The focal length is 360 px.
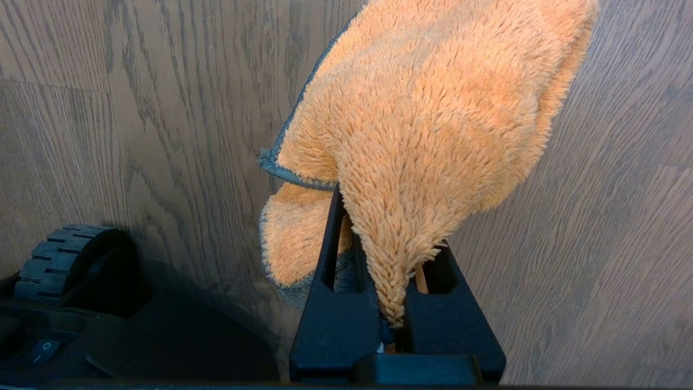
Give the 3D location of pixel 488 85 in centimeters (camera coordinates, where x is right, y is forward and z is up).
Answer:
(3.6, 8.9, 2.8)

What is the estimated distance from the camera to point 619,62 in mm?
350

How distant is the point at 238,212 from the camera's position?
0.46 meters

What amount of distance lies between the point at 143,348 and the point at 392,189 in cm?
34.5

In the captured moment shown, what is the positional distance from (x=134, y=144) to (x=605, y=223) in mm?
589

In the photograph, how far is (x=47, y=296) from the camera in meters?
0.37

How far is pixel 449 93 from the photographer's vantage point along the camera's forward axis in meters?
0.09

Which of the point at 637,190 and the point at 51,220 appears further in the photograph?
the point at 51,220

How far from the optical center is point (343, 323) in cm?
7.5

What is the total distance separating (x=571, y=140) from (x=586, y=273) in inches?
7.59

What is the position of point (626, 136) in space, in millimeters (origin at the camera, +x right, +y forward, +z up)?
(308, 382, 64)

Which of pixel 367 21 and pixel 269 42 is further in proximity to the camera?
pixel 269 42

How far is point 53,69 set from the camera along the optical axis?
0.40 meters

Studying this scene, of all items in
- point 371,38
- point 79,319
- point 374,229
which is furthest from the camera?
point 79,319

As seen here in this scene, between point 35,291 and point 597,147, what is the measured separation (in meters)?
0.63

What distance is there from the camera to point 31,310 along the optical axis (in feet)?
1.08

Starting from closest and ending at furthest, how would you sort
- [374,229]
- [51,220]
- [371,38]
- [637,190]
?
[374,229], [371,38], [637,190], [51,220]

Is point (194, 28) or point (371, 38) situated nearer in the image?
point (371, 38)

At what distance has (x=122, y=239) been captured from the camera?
0.46 metres

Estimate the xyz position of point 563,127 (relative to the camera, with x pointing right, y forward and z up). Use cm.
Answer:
(23.5, 37.9, 7.4)

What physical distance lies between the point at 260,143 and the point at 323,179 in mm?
315

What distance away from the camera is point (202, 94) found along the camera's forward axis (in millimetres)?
402

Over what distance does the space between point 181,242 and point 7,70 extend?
27.7 cm
